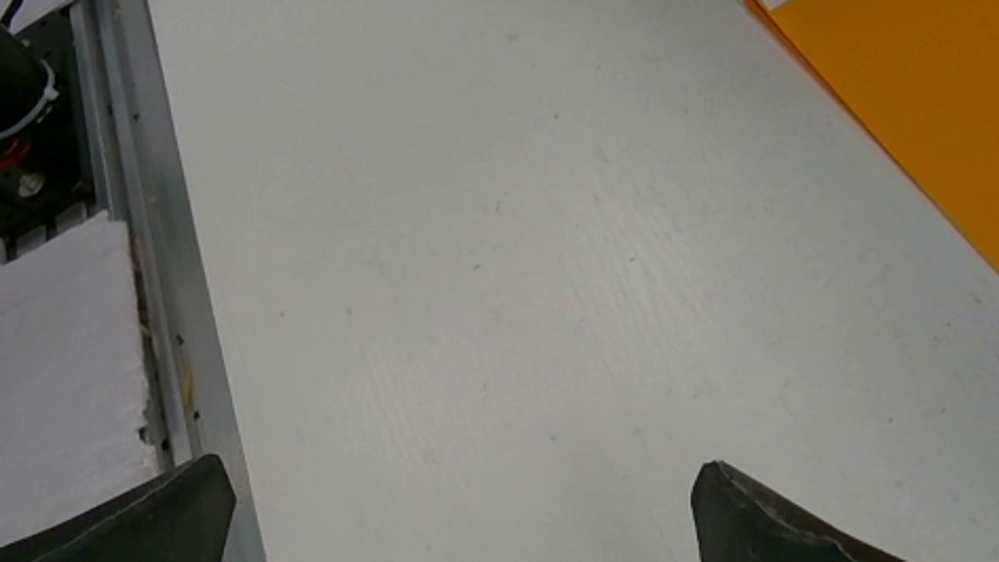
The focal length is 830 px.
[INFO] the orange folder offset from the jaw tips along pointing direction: 263 mm
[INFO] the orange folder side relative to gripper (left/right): right
